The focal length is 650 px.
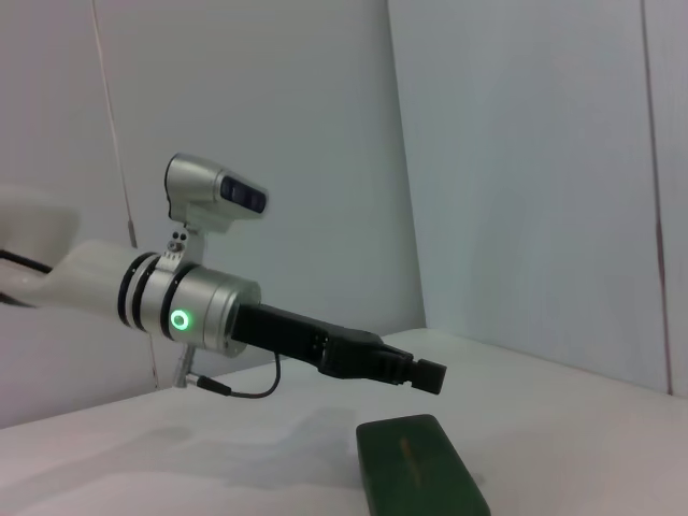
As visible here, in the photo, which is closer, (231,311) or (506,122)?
(231,311)

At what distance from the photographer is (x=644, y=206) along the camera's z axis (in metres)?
0.58

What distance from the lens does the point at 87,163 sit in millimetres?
747

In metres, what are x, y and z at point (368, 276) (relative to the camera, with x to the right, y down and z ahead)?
(0.025, 0.025, 0.954)

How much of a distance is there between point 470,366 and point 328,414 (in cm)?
19.9

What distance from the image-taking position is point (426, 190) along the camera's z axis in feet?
2.97

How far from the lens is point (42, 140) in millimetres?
722

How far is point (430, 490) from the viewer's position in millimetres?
405

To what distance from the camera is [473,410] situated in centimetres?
63.6

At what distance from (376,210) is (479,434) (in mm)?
443

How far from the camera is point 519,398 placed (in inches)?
25.72

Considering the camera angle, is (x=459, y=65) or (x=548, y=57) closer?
(x=548, y=57)

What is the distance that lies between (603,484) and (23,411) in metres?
0.62

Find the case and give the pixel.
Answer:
[419,473]

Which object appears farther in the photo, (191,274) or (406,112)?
(406,112)

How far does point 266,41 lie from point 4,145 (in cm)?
32.9

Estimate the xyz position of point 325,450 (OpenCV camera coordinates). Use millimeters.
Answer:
(-23, 171, 584)

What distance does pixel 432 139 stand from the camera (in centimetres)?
86.6
